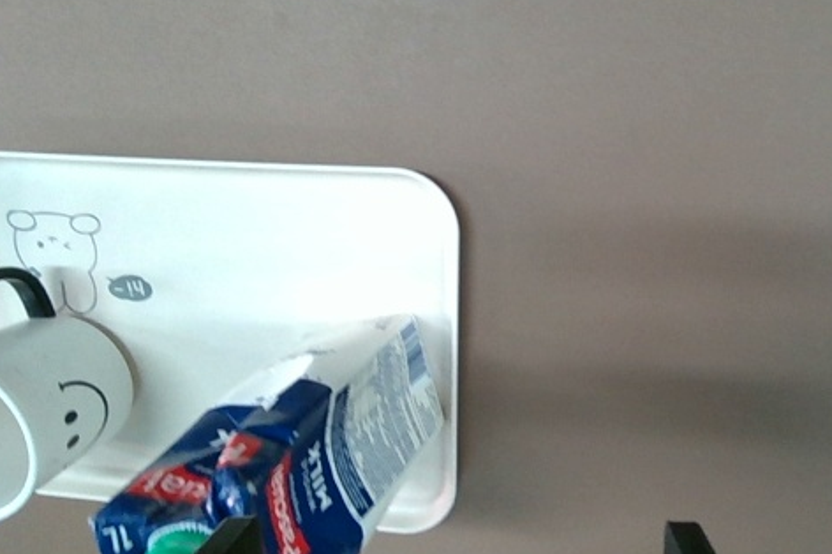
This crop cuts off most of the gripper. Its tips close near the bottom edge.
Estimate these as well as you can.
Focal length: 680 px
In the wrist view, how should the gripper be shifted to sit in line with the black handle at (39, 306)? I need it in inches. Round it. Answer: 10 inches to the left and 1 inch up
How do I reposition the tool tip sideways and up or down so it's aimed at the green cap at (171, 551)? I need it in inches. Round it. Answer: 4 inches to the left and 1 inch down
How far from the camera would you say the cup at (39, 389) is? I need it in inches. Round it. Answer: 14 inches
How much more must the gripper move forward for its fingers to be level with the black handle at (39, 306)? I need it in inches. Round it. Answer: 9 inches
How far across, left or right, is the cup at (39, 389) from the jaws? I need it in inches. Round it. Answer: 9 inches to the left
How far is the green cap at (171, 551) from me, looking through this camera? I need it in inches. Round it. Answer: 8 inches
